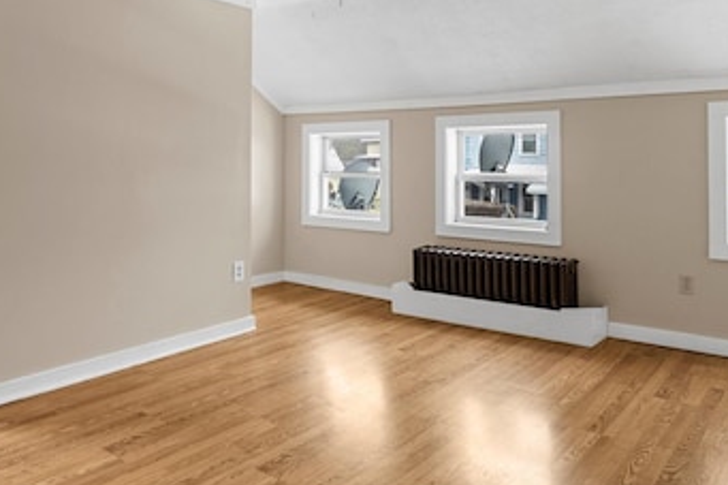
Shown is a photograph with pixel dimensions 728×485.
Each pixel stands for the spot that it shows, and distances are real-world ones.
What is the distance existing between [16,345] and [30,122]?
46.6 inches

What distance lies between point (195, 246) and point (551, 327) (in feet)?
8.42

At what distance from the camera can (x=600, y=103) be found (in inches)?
185

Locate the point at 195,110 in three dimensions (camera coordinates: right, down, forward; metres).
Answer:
(-1.14, -0.89, 4.02)

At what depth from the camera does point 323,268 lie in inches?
250

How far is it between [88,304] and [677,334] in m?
3.88

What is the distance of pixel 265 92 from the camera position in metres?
6.20

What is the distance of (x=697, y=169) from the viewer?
4.39 m

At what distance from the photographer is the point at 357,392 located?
3.53 m

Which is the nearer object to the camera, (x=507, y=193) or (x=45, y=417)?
(x=45, y=417)

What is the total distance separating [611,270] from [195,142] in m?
3.15

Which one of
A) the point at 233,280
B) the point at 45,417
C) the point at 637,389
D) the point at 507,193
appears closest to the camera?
the point at 45,417

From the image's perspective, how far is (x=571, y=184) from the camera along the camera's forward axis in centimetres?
490

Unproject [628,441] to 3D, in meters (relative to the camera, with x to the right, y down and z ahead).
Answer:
(1.18, 0.88, 3.03)

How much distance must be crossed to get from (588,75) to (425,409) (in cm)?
276

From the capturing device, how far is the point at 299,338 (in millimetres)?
4521

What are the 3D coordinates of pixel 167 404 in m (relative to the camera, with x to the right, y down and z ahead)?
(-1.02, 0.83, 3.22)

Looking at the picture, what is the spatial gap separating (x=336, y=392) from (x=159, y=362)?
1.18 metres

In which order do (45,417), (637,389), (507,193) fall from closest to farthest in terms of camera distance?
(45,417)
(637,389)
(507,193)

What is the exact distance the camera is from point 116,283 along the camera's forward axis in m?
3.67

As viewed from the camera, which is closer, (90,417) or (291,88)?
(90,417)

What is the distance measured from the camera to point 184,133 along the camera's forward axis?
157 inches
